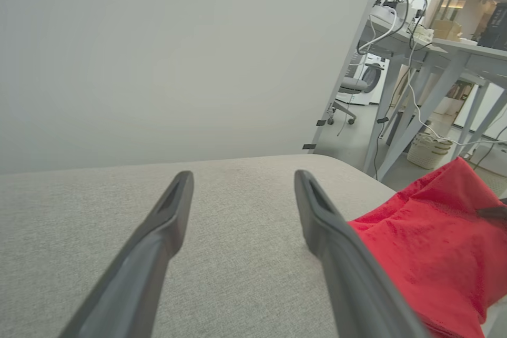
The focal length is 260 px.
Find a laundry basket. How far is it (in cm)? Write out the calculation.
Pixel: (429, 147)
Opposite edges: (421, 167), (435, 136)
Apparent size = √((435 − 421)² + (167 − 136)²) = 34 px
Actual size ≈ 21.6 cm
Distance = focal length × actual size ÷ apparent size = 260 × 21.6 ÷ 34 = 165.2 cm
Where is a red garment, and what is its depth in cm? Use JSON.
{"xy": [455, 257], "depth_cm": 29.0}
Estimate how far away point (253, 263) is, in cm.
27.2
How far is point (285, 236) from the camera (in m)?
0.322
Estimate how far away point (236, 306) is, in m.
0.226
